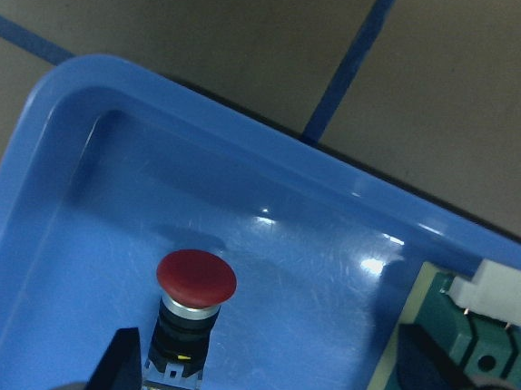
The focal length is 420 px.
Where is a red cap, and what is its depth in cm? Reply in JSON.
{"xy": [195, 277], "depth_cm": 19.1}
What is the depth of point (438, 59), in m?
0.225
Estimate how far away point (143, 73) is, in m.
0.192
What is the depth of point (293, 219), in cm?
23.2
